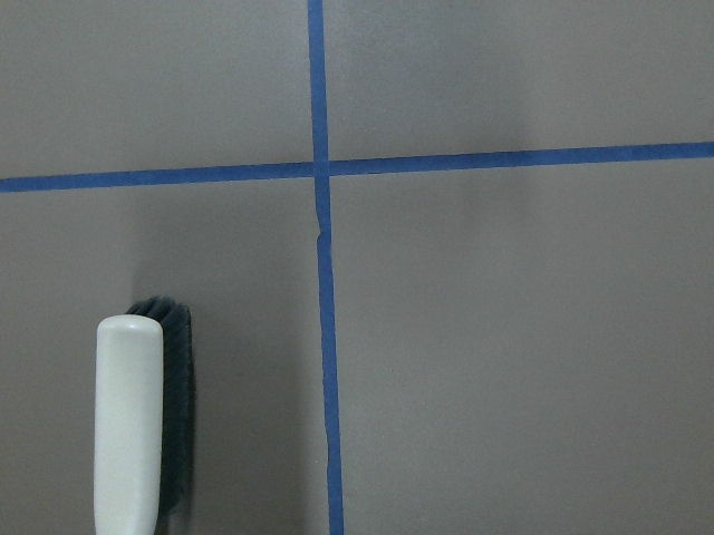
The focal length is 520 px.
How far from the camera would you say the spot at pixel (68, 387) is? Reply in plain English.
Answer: It's about 14.4 in away.
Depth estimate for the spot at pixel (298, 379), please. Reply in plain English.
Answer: Its depth is about 14.0 in.
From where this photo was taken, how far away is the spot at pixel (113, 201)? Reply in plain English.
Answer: 14.0 in, roughly.
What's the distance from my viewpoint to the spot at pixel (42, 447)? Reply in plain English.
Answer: Its depth is about 14.5 in.
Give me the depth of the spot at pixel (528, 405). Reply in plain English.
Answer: 13.8 in or so.
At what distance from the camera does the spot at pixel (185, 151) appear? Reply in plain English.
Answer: Depth: 13.9 in.
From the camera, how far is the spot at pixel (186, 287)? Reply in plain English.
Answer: Approximately 14.1 in.
